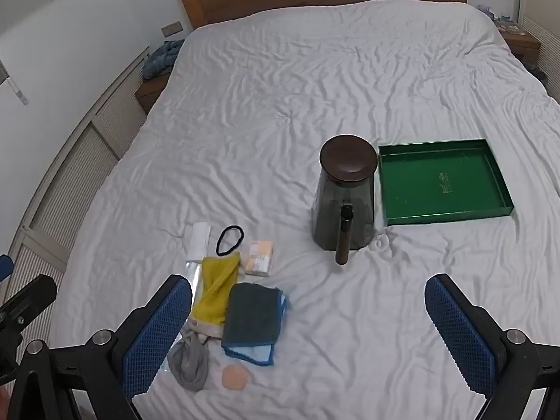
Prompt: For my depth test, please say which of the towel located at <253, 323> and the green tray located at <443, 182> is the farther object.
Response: I think the green tray.

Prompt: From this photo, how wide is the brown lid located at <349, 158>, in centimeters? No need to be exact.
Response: Roughly 9 centimeters.

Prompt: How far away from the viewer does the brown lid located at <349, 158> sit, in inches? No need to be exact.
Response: About 17 inches from the camera.

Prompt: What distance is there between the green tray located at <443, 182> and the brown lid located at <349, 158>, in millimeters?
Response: About 299 millimeters, straight-line.

